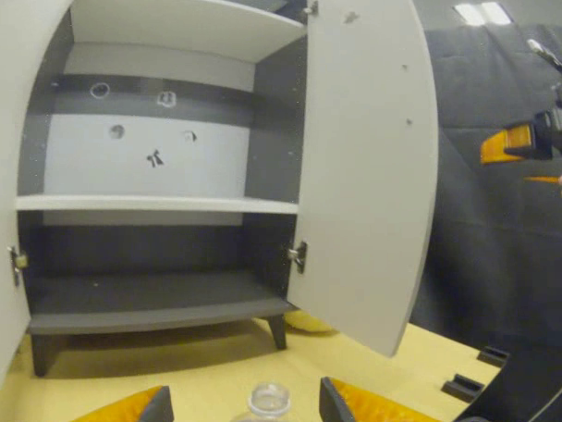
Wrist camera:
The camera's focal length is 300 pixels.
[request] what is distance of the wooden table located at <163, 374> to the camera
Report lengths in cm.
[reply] 37.7 cm
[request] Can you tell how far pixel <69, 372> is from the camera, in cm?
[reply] 30.9 cm
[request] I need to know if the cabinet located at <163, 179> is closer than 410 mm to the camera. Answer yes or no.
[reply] no
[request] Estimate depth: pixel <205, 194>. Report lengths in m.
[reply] 0.733 m
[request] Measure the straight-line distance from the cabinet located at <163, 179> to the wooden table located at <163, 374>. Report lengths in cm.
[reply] 49.3 cm
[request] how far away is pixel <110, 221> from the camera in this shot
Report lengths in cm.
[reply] 56.0 cm
